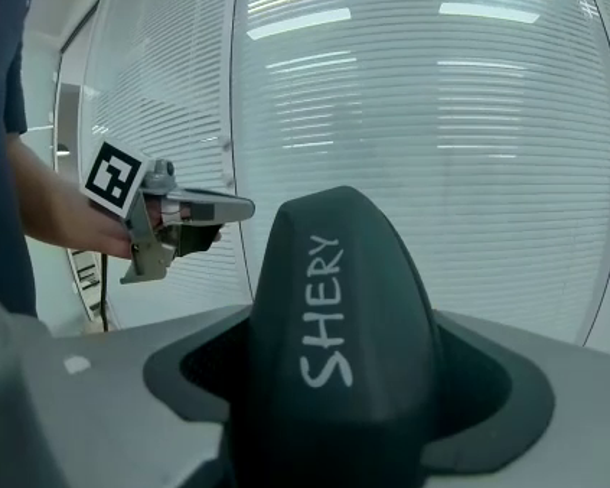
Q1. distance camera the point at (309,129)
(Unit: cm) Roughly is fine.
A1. 46cm

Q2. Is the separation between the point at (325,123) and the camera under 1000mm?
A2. yes

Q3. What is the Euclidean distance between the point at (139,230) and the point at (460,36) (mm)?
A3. 674mm

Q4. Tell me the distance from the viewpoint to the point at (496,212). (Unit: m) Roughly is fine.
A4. 0.37m

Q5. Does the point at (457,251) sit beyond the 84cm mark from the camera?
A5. no

